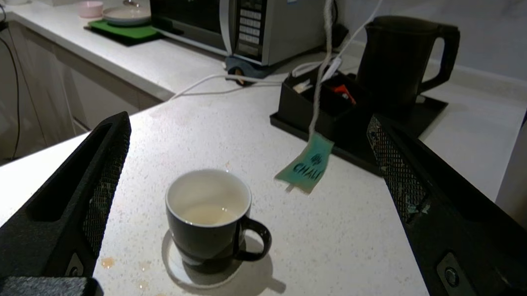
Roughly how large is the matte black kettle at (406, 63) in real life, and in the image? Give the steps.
Real size ≈ 16.5 cm
Edges: (399, 107), (415, 19)
Apparent size = √((415 - 399)² + (107 - 19)²) = 89 px
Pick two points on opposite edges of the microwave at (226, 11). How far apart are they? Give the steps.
Real size ≈ 49.8 cm
Edges: (151, 11), (322, 11)
Apparent size = 322 - 151 = 171 px
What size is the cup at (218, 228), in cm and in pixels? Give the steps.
Real size ≈ 11.1 cm
Edges: (202, 170), (229, 264)
Apparent size = √((229 - 202)² + (264 - 170)²) = 98 px
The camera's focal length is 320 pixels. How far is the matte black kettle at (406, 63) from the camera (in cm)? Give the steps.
Distance = focal length × real size / apparent size = 320 × 16.5 / 89 = 59.3 cm
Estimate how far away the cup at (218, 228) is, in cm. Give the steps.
Distance = focal length × real size / apparent size = 320 × 11.1 / 98 = 36.2 cm
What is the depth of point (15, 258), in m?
0.069
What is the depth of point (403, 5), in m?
0.845
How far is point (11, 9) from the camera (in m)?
1.303
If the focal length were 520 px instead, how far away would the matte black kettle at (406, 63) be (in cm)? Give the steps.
Distance = focal length × real size / apparent size = 520 × 16.5 / 89 = 96.4 cm
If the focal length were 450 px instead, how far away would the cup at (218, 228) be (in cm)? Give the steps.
Distance = focal length × real size / apparent size = 450 × 11.1 / 98 = 51.0 cm
